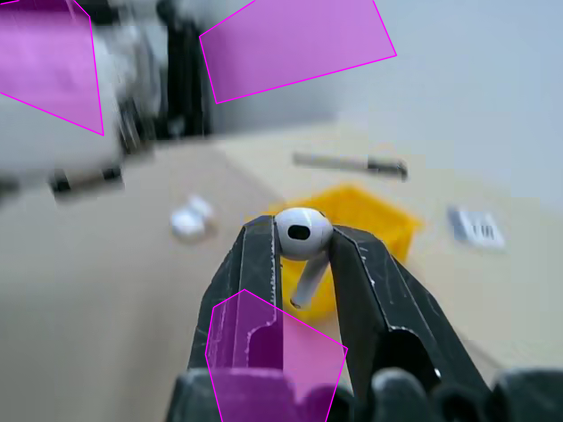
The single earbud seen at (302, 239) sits 9 cm from the camera.
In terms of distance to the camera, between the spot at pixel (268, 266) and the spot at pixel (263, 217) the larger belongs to the spot at pixel (263, 217).
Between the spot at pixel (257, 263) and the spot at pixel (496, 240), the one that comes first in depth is the spot at pixel (257, 263).
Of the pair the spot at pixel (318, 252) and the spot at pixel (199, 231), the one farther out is the spot at pixel (199, 231).
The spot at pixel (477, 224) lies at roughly 50 cm from the camera.
